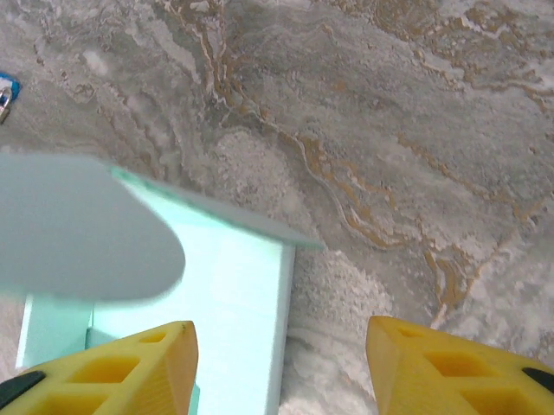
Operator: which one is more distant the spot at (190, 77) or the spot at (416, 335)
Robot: The spot at (190, 77)
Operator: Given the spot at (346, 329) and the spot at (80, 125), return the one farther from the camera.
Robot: The spot at (80, 125)
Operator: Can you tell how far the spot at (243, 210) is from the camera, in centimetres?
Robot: Approximately 21 cm
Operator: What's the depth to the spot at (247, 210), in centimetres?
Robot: Approximately 21 cm
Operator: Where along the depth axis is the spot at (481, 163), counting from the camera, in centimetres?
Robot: Approximately 17 cm
